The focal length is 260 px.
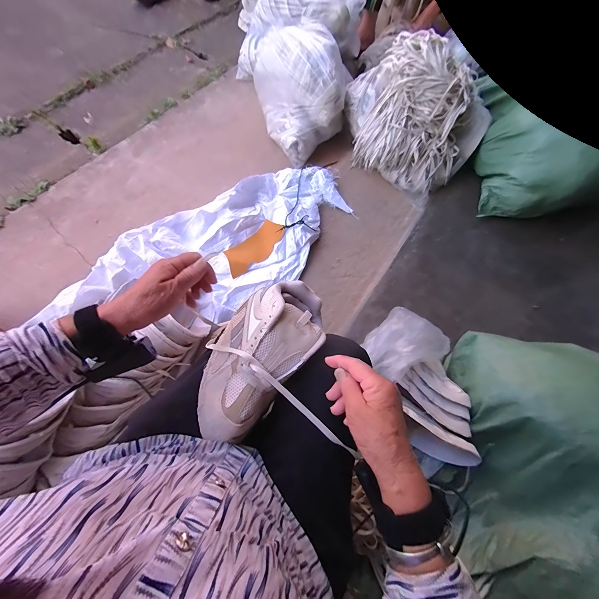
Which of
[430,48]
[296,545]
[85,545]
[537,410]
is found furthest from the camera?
[430,48]

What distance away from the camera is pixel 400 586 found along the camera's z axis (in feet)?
0.727

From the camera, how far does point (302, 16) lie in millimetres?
1089

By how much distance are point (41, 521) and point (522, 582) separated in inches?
32.29

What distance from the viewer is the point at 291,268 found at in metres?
0.884

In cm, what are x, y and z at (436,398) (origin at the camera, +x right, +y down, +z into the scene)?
(35.0, 25.4, 66.8)

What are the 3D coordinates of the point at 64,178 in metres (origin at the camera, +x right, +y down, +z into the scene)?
(-0.923, -0.477, 1.022)

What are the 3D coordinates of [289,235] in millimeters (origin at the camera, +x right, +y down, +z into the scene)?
(-33, -216, 883)

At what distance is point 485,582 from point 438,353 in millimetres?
478

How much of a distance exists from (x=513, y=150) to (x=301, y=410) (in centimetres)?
114.8

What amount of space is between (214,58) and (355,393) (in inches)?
75.92

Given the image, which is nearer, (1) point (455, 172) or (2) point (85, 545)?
(2) point (85, 545)

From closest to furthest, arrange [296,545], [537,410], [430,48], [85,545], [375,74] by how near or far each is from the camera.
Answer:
[85,545] < [296,545] < [537,410] < [430,48] < [375,74]

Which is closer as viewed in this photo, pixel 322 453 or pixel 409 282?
pixel 322 453

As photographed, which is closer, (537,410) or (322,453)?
(322,453)

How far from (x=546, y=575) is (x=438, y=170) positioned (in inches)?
45.14

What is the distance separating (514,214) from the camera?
3.202 ft

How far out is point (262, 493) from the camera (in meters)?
0.318

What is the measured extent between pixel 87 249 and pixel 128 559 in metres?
1.035

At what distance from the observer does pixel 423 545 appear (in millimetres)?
220

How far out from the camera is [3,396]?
0.242 meters

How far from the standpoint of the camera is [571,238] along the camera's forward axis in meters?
1.048

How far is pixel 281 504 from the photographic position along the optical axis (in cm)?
32.6
